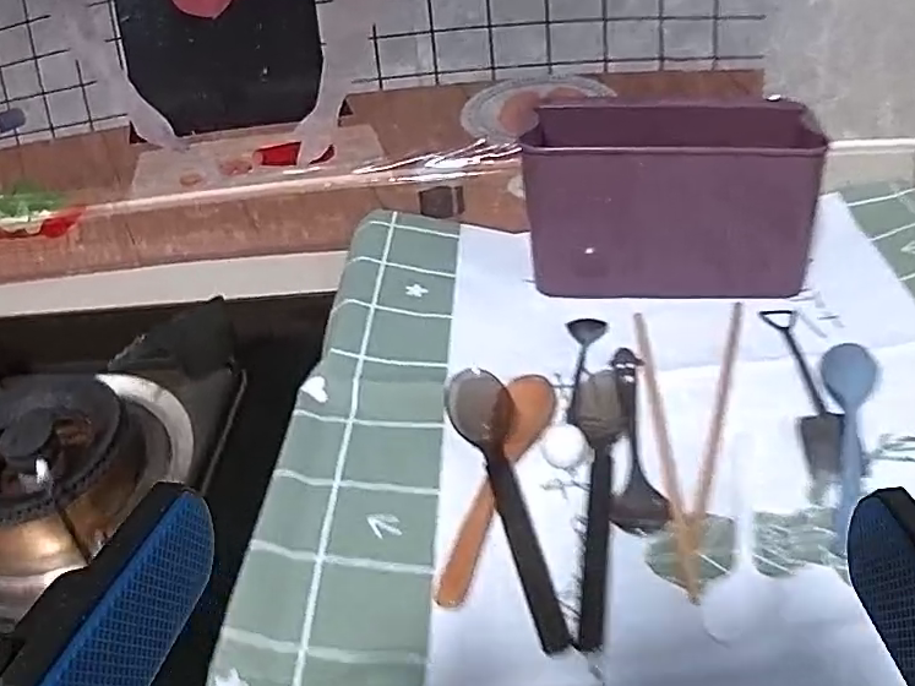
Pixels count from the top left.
(1) Which one is more distant from the lens: the purple bin near (643, 197) or the chopstick near (677, 496)?
Solution: purple bin
(2) How broad is the purple bin near (643, 197), in centimetres? No need to be exact. Just the number.
Solution: 18
